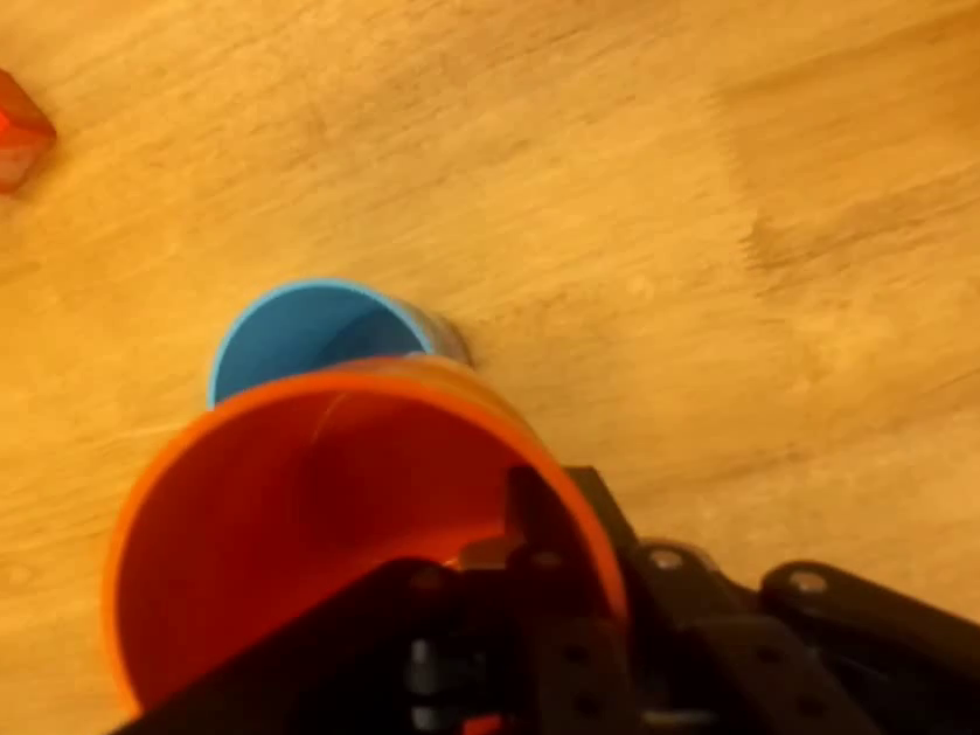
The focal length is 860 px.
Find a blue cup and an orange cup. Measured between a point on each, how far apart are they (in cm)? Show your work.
Blue cup: pixel (322, 323), depth ≈ 29.8 cm
Orange cup: pixel (332, 477), depth ≈ 20.0 cm
Offset in the image plane ≈ 4.9 cm
Depth offset = 29.8 - 20.0 = 9.8 cm
Distance = √(offset in the image plane² + depth offset²) = √(4.9² + 9.8²) = 11.0 cm
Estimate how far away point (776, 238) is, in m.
0.288
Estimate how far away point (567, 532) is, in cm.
13.9
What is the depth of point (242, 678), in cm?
9.9
